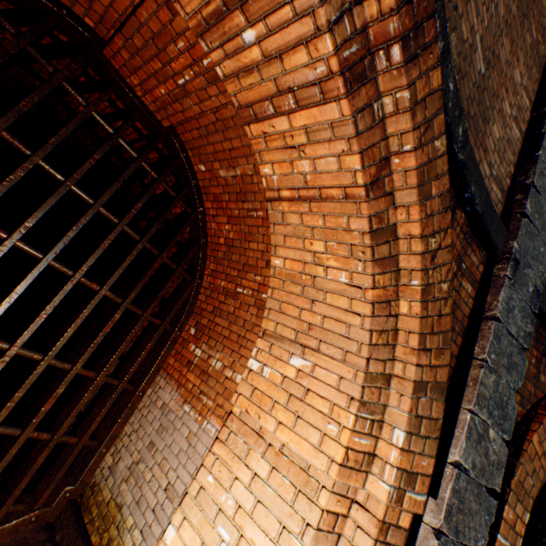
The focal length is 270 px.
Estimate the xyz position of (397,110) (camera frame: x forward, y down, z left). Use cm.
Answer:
(141, -84, -64)

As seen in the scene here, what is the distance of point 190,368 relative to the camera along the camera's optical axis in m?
3.40

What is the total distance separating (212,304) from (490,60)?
3.89m

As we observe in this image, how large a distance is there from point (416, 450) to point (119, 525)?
3004 millimetres

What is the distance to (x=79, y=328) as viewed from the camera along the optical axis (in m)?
5.64

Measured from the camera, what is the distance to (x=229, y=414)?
2027mm

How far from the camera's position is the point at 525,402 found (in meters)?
2.67

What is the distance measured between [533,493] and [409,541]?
1.49 meters

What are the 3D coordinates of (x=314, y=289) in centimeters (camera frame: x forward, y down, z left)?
(186, 11, -28)

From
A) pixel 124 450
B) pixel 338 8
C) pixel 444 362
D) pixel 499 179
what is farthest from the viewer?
pixel 124 450

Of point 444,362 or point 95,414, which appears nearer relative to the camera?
point 444,362

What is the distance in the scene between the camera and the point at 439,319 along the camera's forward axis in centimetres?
179

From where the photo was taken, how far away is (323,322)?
1810mm

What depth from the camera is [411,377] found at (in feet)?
5.44

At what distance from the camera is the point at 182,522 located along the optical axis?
1764mm

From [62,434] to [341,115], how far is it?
403 centimetres

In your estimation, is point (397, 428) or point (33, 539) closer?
point (397, 428)

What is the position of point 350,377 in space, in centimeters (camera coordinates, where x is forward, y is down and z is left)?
(164, 63, -47)

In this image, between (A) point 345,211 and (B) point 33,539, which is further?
(B) point 33,539

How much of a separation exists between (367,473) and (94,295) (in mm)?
3069

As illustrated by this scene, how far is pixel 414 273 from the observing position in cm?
167

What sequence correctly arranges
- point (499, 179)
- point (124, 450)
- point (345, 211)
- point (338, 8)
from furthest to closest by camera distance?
1. point (124, 450)
2. point (499, 179)
3. point (345, 211)
4. point (338, 8)

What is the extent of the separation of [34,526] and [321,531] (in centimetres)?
342
